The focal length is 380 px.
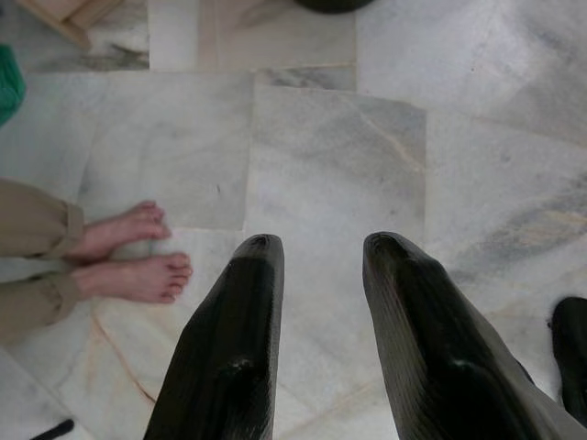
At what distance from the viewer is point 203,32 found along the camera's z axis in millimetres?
803

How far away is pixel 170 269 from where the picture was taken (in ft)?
2.35

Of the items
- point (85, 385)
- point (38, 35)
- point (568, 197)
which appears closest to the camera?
point (568, 197)

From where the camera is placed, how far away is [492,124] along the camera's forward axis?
66.6 cm

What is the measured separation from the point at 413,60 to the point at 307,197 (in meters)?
0.33

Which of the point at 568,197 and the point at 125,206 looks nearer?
the point at 568,197

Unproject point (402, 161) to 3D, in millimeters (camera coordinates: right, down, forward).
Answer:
(196, -103, 683)

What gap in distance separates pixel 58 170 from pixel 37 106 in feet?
0.56

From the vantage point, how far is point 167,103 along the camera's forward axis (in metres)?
0.80

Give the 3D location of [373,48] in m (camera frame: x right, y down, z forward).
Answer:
(0.153, -0.331, 0.724)

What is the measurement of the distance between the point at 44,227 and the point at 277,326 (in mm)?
653

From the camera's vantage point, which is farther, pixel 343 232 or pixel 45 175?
pixel 45 175

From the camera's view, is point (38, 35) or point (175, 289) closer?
point (175, 289)

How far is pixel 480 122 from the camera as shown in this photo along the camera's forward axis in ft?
2.20

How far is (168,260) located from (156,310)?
0.11 metres

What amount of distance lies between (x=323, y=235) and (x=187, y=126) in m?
0.37

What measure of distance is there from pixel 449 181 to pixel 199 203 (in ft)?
1.56

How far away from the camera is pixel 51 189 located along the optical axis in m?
0.85

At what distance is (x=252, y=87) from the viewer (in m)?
0.76

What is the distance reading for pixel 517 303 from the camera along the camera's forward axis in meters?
0.62

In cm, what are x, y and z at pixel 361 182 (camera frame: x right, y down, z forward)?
(12.3, -6.4, 69.1)

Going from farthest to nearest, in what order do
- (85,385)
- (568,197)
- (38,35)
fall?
1. (38,35)
2. (85,385)
3. (568,197)

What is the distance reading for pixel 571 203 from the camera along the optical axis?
2.057 ft
